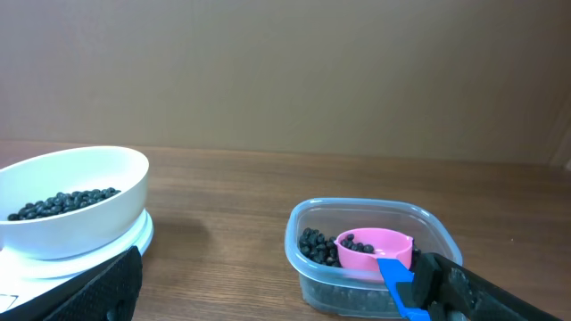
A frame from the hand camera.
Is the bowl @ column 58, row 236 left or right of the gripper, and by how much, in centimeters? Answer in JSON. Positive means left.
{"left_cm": 20.5}

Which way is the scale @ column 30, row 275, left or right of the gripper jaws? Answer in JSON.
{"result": "left"}

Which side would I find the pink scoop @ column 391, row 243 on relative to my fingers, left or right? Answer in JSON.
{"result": "right"}

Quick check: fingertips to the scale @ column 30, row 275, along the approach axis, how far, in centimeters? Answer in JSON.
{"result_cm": 13.3}

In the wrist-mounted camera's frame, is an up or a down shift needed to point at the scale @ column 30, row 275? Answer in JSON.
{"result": "down"}

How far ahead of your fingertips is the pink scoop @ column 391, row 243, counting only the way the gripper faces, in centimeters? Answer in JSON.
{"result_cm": 17.6}

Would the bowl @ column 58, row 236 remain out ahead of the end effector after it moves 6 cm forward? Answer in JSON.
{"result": true}

